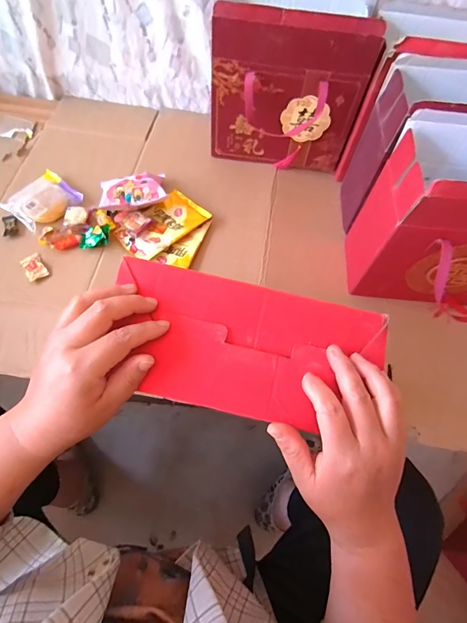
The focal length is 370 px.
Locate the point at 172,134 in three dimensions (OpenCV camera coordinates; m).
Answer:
(-0.131, -0.382, 0.787)

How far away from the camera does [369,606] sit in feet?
1.00

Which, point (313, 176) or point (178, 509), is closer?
point (313, 176)

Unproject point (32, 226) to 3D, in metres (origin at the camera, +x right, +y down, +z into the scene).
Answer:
(-0.352, -0.148, 0.639)

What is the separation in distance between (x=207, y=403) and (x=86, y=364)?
0.11 meters

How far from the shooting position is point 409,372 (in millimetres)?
597

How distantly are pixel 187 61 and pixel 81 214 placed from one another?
15.05 inches

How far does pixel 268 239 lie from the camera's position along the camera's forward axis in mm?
670

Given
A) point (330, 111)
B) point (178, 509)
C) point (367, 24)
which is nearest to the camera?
point (367, 24)

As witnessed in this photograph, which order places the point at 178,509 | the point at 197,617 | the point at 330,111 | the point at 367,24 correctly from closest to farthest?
the point at 197,617 < the point at 367,24 < the point at 330,111 < the point at 178,509

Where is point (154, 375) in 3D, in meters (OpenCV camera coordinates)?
(-0.072, 0.058, 0.334)

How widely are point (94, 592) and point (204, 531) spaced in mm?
676

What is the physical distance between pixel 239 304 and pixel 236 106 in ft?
1.57

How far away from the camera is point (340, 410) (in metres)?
0.29

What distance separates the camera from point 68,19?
0.69 metres

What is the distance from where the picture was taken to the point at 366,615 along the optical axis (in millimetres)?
305

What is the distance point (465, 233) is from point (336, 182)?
334 mm

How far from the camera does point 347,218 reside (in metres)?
0.68

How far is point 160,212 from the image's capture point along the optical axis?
26.64 inches

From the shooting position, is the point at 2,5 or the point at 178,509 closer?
the point at 2,5

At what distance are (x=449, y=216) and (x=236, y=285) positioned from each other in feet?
0.98

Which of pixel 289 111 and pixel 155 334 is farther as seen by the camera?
pixel 289 111

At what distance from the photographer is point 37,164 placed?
73.0 cm
